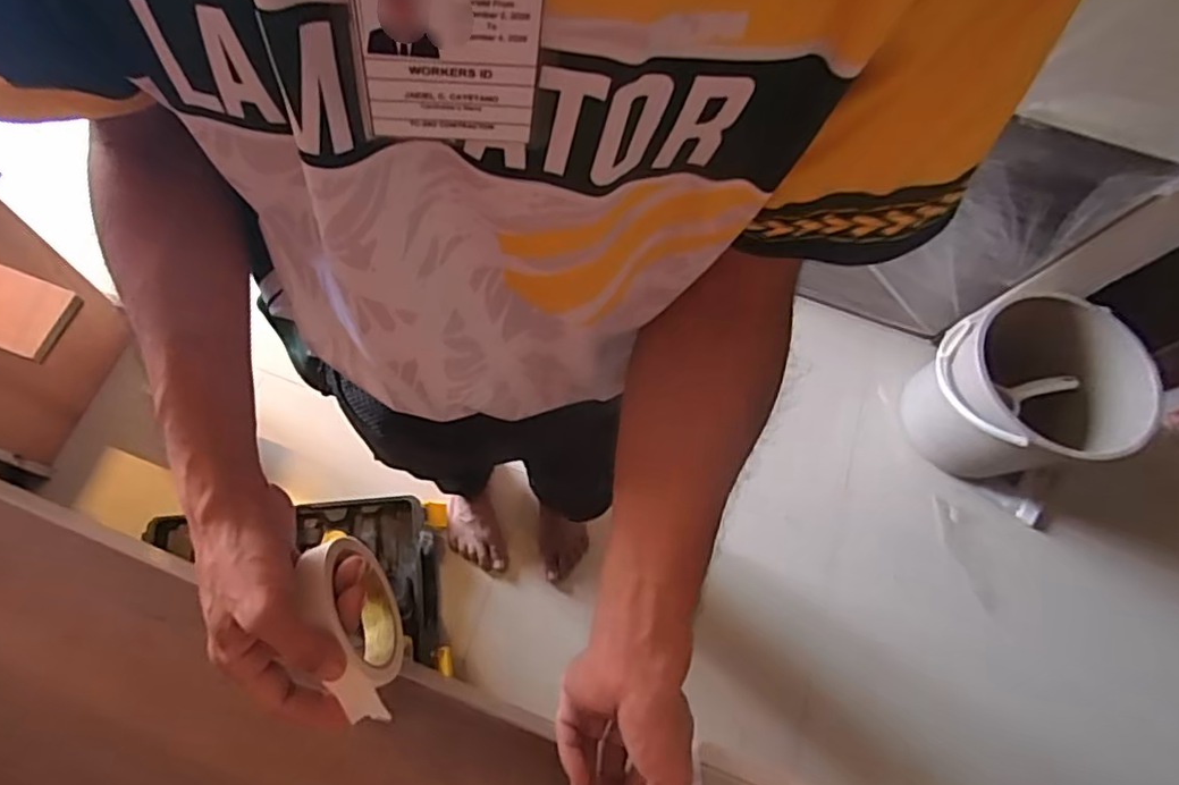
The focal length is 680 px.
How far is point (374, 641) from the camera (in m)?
0.445
